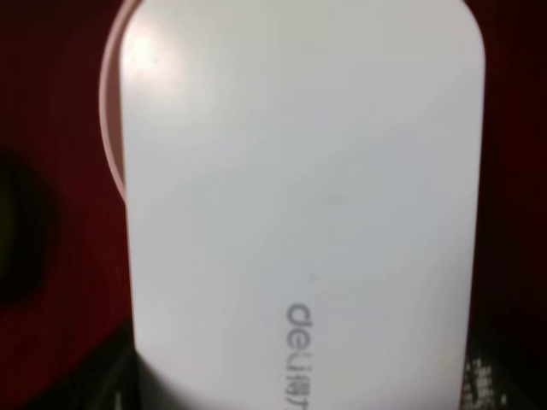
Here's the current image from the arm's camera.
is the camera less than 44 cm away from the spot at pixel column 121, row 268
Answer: Yes
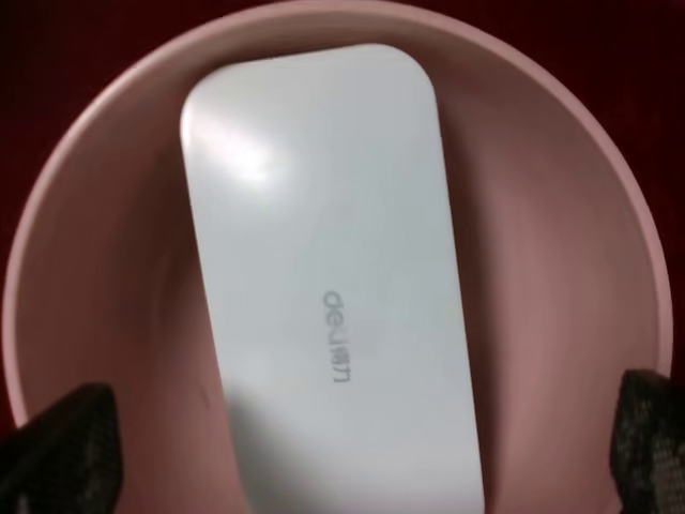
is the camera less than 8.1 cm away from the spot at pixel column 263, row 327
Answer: No
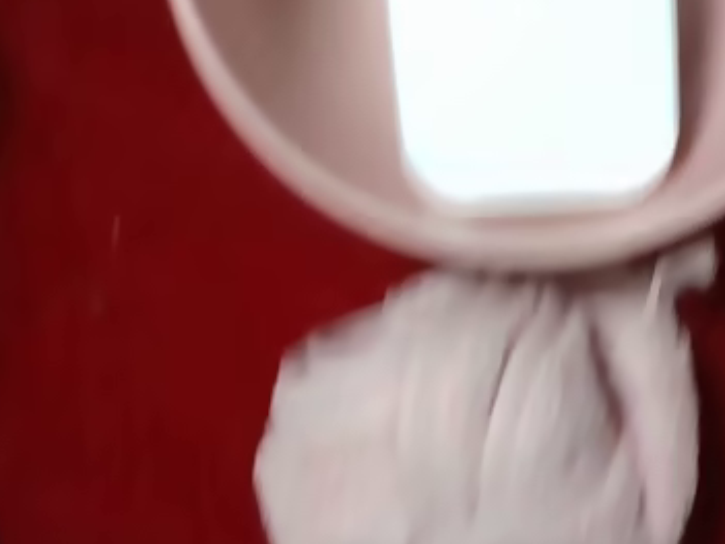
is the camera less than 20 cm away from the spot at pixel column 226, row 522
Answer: No
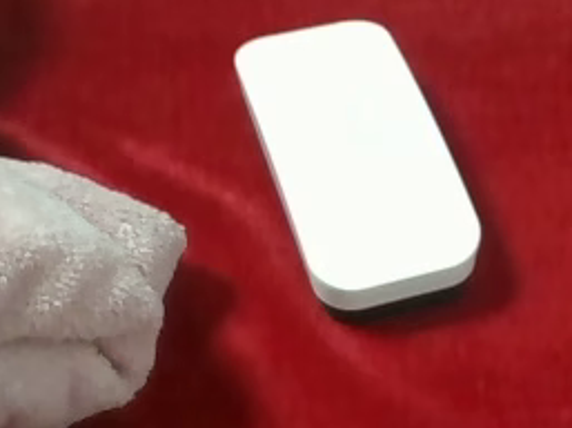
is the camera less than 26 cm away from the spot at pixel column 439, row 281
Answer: No
